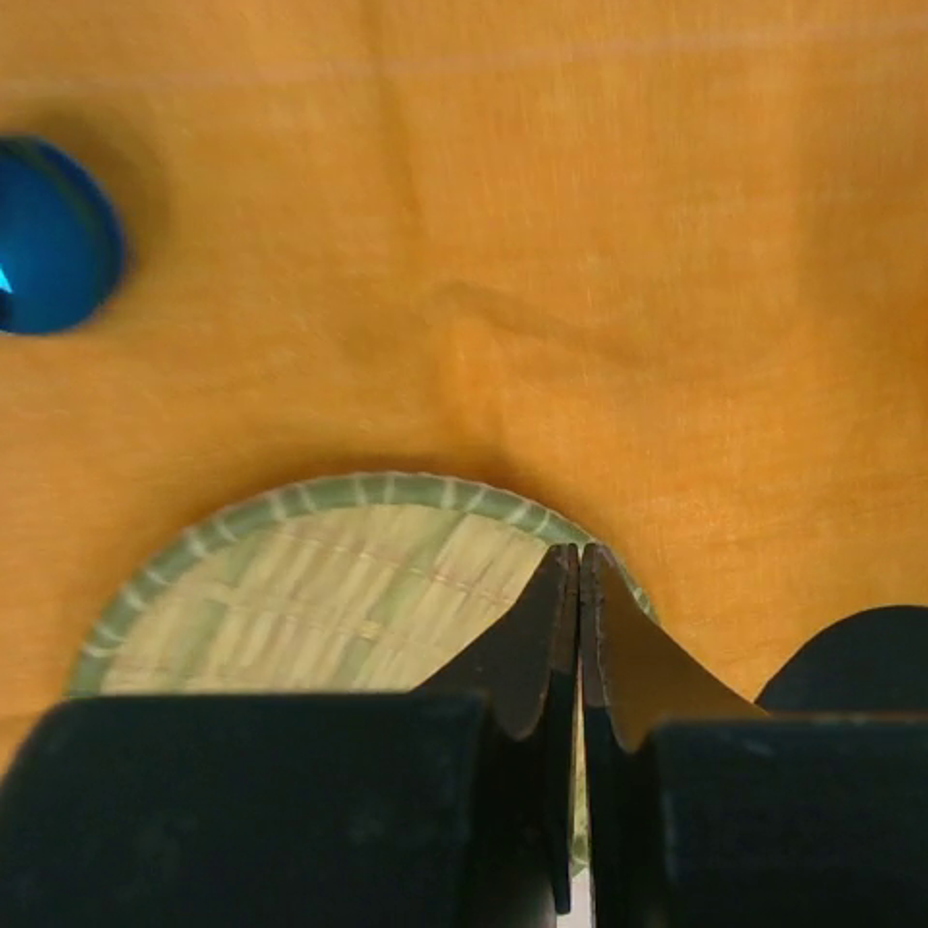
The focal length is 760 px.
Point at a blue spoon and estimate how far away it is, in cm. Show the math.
Location: (33, 232)
Edges: (35, 140), (35, 333)
Size in the image = 333 − 140 = 193 px
Physical size ≈ 4.1 cm
Depth = focal length × physical size / size in the image = 760 × 4.1 / 193 = 16.1 cm
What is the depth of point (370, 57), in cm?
17.4
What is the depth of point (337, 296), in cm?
19.2
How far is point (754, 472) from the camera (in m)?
0.239
